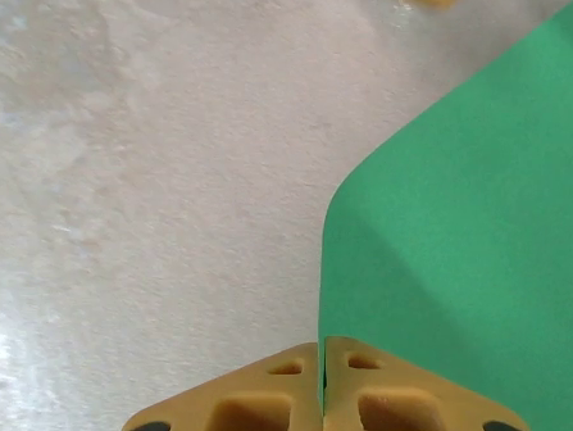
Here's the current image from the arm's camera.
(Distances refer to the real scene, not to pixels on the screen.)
The straight-line distance between the point at <413, 426> and the point at <21, 177> is 137 mm.
The straight-line distance between the point at <537, 51> and the point at <45, 27> is 169 mm.
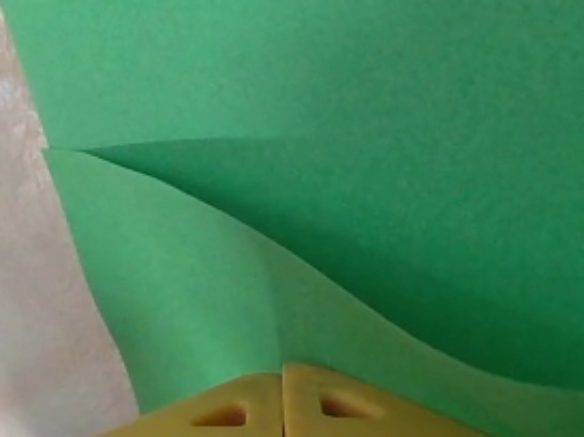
The straight-line distance between the point at <18, 251> and the point at <236, 431> is 81 mm.
The straight-line distance between the point at <514, 356> and the point at <431, 258> is 10 mm.
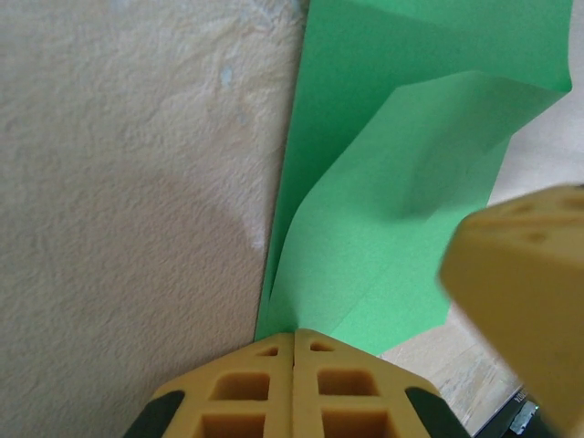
The straight-line distance between the point at <378, 150> and the point at <155, 187> is 50 mm.
The straight-line distance between the point at <369, 245> and the point at <562, 108> is 115 mm.
